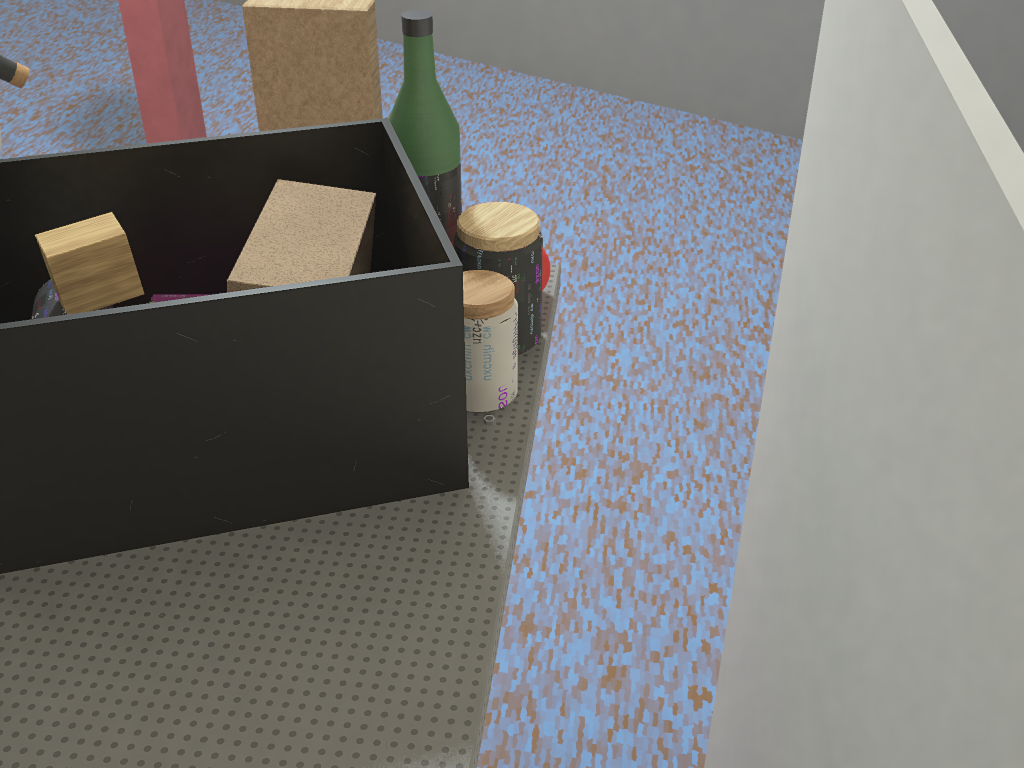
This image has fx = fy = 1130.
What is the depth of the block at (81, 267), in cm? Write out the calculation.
Actual size ≈ 6.5 cm
Opposite edges: (50, 277), (131, 252)
Apparent size = √((131 − 50)² + (277 − 252)²) = 85 px
Distance from the camera = focal length × actual size / apparent size = 1130 × 6.5 / 85 = 86.4 cm
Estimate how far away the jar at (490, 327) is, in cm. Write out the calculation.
Actual size ≈ 13.0 cm
Opposite edges: (489, 271), (493, 410)
Apparent size = √((493 − 489)² + (410 − 271)²) = 139 px
Distance from the camera = focal length × actual size / apparent size = 1130 × 13.0 / 139 = 105.7 cm
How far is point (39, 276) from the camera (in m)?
1.07
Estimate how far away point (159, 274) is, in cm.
110.8
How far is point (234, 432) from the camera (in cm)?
88.3
